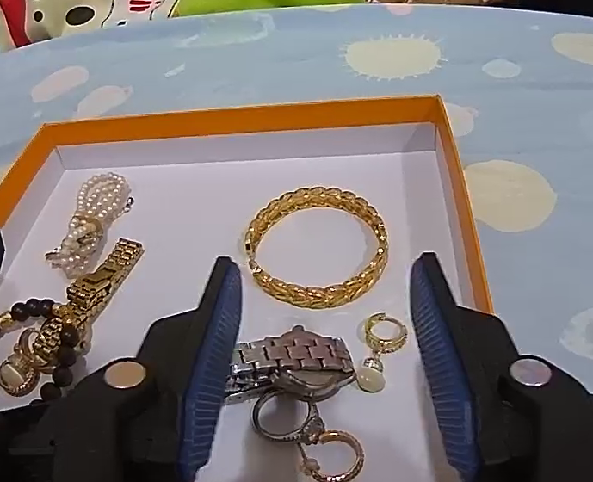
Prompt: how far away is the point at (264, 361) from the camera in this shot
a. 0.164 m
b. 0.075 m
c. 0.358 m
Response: a

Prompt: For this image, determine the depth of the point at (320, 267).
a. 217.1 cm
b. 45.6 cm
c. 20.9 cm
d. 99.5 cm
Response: c

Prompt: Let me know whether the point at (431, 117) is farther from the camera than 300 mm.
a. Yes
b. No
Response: b

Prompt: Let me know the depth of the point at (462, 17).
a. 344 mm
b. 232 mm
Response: a

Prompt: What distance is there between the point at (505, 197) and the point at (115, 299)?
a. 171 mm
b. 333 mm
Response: a

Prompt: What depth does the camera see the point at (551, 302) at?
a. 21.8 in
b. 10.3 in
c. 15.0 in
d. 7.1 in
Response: d

